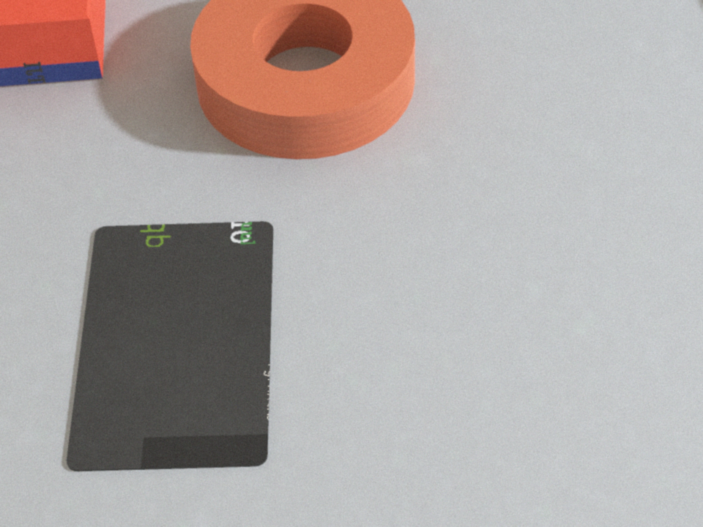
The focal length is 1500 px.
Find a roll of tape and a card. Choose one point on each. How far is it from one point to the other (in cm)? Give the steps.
Roll of tape: at (303, 99), depth: about 46.0 cm
Card: at (175, 348), depth: about 42.4 cm
Offset across the image: about 8.2 cm
Depth offset = 46.0 - 42.4 = 3.6 cm
Straight-line distance = sqrt(offset across the image^2 + depth offset^2) = sqrt(8.2^2 + 3.6^2) = 9.0 cm
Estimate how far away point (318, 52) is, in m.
0.50
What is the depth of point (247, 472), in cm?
39.8
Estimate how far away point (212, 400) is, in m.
0.41
